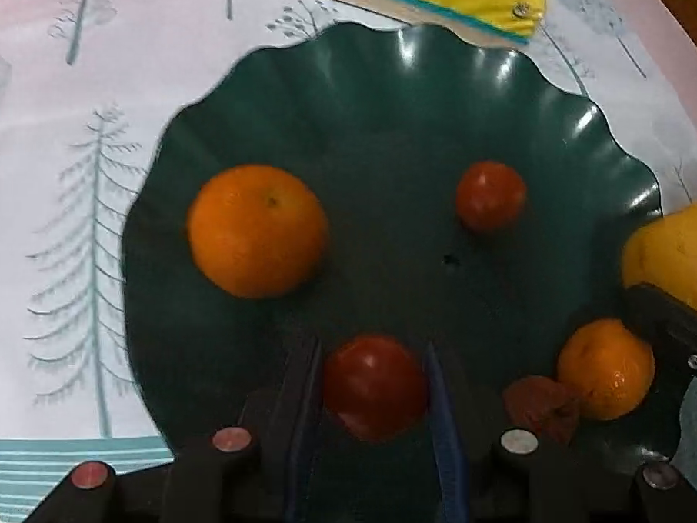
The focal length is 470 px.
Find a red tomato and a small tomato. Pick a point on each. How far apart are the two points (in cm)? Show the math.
Red tomato: at (375, 391), depth ≈ 10.4 cm
Small tomato: at (491, 196), depth ≈ 17.7 cm
Difference in the image plane ≈ 6.8 cm
Depth difference = 17.7 - 10.4 = 7.3 cm
Total distance = √(difference in the image plane² + depth difference²) = √(6.8² + 7.3²) = 10.0 cm
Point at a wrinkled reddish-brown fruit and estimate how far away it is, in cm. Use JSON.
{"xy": [541, 408], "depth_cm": 14.3}
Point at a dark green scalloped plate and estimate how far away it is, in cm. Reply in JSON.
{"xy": [385, 97], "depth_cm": 21.2}
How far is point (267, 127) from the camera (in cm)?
18.8
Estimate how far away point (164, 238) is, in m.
0.150
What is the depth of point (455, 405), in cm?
8.6
